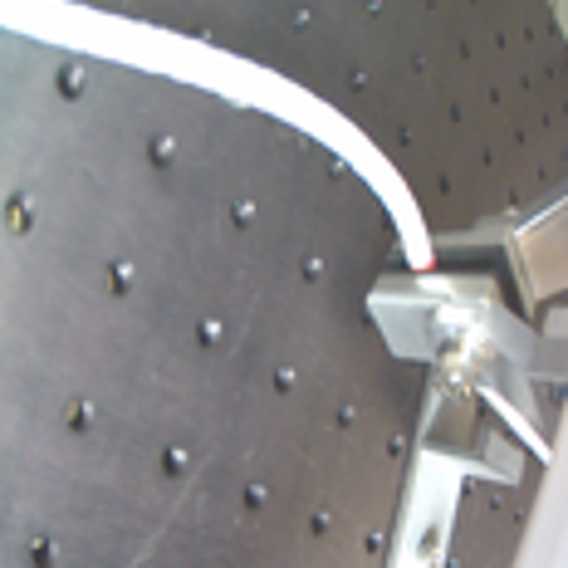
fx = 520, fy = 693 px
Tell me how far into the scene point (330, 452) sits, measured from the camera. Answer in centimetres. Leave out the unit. 14.5
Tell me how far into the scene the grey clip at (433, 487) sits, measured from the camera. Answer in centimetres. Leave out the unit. 16.9
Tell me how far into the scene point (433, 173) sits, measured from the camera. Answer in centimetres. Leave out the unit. 17.7
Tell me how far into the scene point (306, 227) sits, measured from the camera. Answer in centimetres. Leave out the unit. 14.2
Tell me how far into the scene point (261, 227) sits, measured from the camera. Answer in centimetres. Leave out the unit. 13.3
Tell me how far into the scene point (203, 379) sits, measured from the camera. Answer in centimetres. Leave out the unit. 12.2
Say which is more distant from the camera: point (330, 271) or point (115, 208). point (330, 271)
